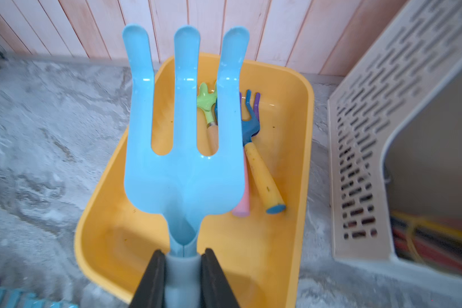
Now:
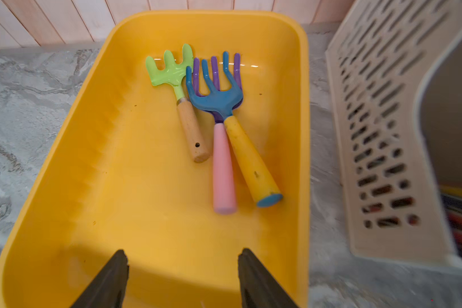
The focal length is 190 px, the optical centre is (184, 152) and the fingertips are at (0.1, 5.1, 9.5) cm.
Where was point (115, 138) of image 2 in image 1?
[155, 146]
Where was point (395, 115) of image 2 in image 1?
[369, 160]
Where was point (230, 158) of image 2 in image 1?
[247, 174]
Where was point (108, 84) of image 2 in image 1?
[157, 104]
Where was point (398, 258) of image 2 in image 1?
[363, 260]
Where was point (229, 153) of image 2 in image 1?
[247, 171]
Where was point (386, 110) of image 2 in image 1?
[364, 155]
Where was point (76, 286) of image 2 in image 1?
[121, 256]
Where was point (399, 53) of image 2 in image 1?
[376, 117]
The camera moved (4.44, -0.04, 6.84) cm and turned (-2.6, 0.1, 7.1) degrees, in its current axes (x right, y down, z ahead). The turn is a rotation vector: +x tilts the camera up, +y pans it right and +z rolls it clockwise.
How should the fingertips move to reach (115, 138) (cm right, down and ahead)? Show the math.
Match in image 1: (155, 146)
Lens distortion: small
Corrected for the turn = (155, 146) rotated by (2.6, -0.1, -7.1) degrees = (154, 141)
Disparity in x = 154 − 115 = 39 px
Pixels from centre = 154 − 184 = -30 px
Depth = (focal length × move right − pixels from centre × move ahead) ÷ disparity = (190 × 4.44 − (-30) × 6.84) ÷ 39 = (843.6 − (-205.2)) ÷ 39 = 1048.8 ÷ 39 = 26.9 cm
Right of the camera = (x − centre x) × depth ÷ focal length = (115 − 184) × 26.9 ÷ 190 = -9.8 cm
Down from the camera = (y − centre y) × depth ÷ focal length = (138 − 152) × 26.9 ÷ 190 = -2.0 cm
From the fingertips = (right, down, depth) − fingertips = (-9.8, -2.0, 26.9) − (0.1, 5.1, 9.5) = (-9.9, -7.1, 17.4) cm
Between the fingers? no
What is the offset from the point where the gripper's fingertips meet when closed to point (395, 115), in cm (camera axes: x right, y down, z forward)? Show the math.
Match in image 1: (369, 160)
Lens distortion: small
Corrected for the turn = (369, 160) rotated by (2.6, -0.1, -7.1) degrees = (368, 128)
Disparity in x = 368 − 395 = -27 px
Pixels from centre = 368 − 184 = 184 px
Depth = (focal length × move right − pixels from centre × move ahead) ÷ disparity = (190 × 4.44 − 184 × 6.84) ÷ (-27) = (843.6 − 1258.56) ÷ (-27) = -414.96 ÷ (-27) = 15.4 cm
Right of the camera ≈ 17.2 cm
Down from the camera ≈ -2.8 cm
From the fingertips = (right, down, depth) − fingertips = (17.2, -2.8, 15.4) − (0.1, 5.1, 9.5) = (17.1, -7.9, 5.9) cm
Between the fingers? no
